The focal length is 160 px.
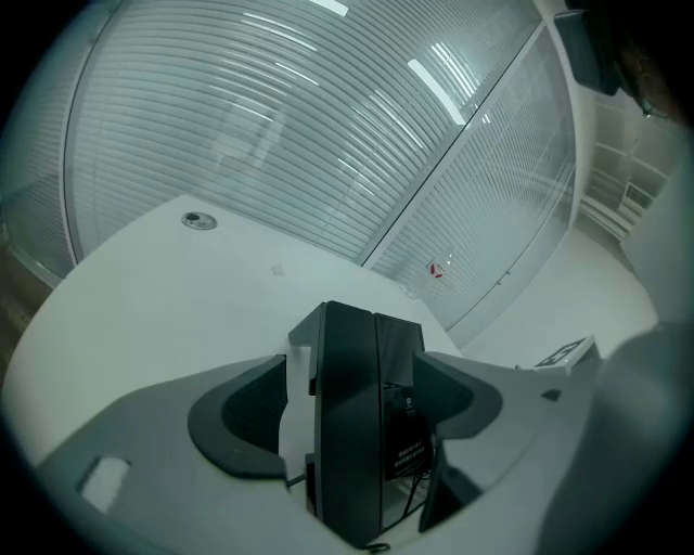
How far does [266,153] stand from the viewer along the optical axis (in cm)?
29.2

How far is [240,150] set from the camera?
0.871 ft

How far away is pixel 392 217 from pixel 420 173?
0.517 feet

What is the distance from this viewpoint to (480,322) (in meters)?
1.340

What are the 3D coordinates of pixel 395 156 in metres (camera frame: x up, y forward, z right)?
(0.325, 0.374, 0.125)

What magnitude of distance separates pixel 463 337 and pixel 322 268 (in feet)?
5.622

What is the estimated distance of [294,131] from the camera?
28.2 cm

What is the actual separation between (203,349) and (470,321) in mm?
1647

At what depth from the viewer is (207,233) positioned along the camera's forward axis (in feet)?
0.738

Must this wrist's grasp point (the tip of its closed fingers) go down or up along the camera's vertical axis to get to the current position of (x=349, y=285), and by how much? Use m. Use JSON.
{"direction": "up", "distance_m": 0.032}

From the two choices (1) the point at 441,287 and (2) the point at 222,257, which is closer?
(2) the point at 222,257

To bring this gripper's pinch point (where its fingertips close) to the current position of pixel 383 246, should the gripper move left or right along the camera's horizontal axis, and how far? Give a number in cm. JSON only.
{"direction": "right", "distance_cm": 10.0}

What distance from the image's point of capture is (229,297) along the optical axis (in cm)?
17.5

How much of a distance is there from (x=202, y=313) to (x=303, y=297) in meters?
0.147

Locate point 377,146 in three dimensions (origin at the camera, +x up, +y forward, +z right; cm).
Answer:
(33.1, 34.9, 7.4)

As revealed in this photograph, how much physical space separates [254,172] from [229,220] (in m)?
0.127

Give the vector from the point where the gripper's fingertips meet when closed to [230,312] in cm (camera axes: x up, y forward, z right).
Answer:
(1.2, 5.3, -14.4)

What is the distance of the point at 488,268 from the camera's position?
0.826m

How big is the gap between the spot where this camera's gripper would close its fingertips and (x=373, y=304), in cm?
28.3

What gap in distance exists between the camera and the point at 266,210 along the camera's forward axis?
37.1cm

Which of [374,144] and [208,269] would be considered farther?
[374,144]

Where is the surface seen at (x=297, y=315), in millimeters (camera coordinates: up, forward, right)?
(-56, 225, -73)

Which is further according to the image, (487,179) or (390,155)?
(487,179)

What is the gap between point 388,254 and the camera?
1.859 feet

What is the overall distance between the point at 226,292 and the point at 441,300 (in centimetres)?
99.4

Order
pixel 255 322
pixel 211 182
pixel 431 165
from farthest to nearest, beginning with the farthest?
pixel 431 165 → pixel 211 182 → pixel 255 322

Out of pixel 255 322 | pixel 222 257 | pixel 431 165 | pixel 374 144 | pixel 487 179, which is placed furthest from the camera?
pixel 487 179
